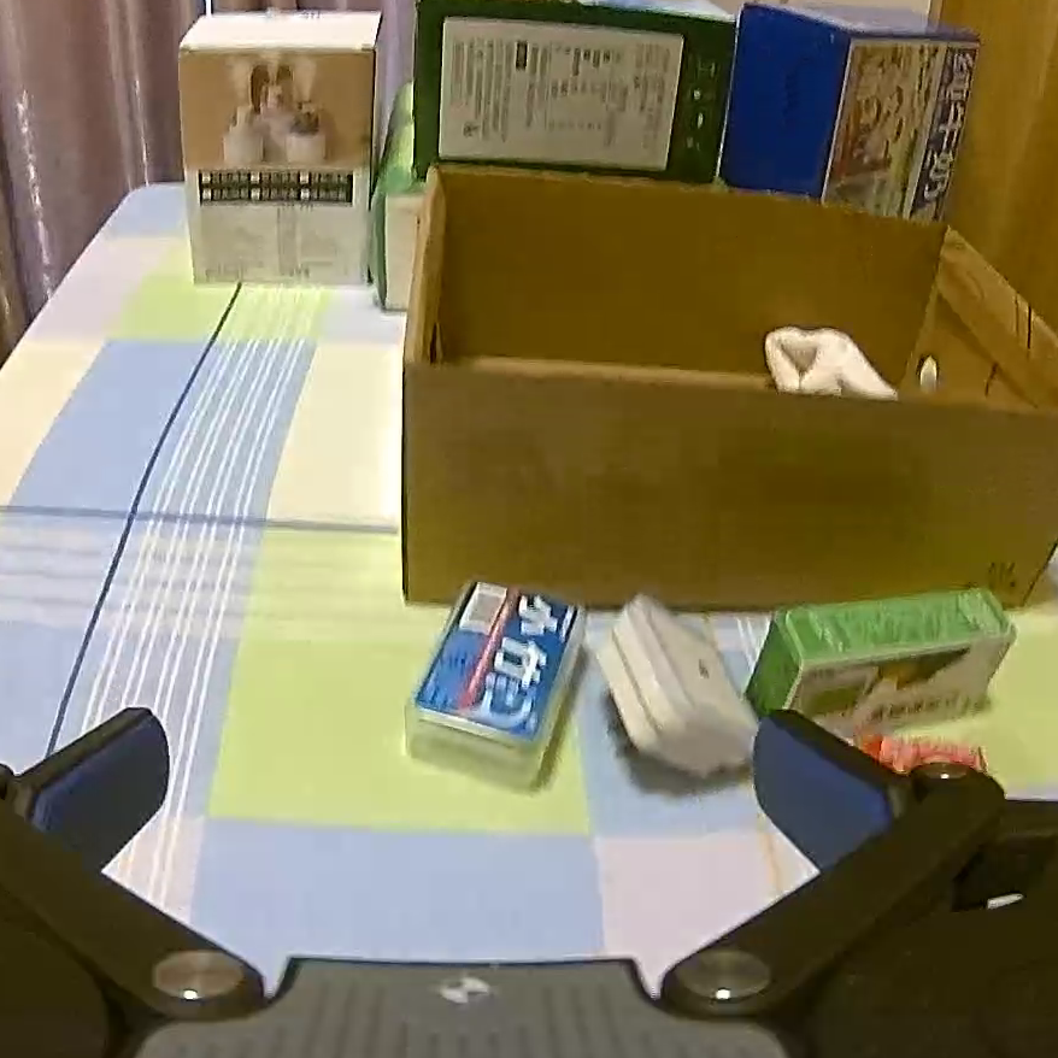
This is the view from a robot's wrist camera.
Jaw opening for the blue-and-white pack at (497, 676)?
57 mm

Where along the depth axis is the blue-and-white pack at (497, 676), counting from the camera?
348 mm

